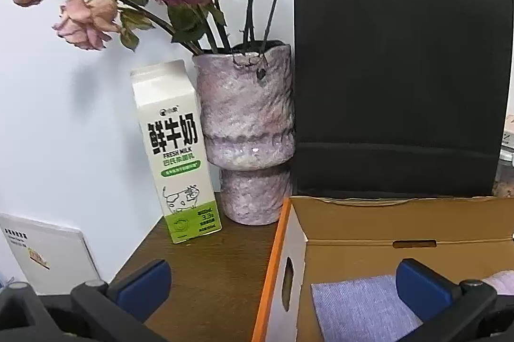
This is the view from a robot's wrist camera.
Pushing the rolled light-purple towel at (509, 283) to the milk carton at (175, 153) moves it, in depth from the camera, farther
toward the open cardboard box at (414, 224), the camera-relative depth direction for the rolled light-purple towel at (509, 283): farther
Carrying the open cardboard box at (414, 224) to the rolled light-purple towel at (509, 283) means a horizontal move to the right in the frame.
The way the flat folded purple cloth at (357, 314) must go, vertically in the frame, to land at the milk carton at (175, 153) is up.
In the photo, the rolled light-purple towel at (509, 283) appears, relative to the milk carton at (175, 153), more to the right.
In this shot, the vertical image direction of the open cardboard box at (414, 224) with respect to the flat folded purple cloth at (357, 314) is up.
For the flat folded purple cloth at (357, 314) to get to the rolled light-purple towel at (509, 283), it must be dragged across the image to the right.
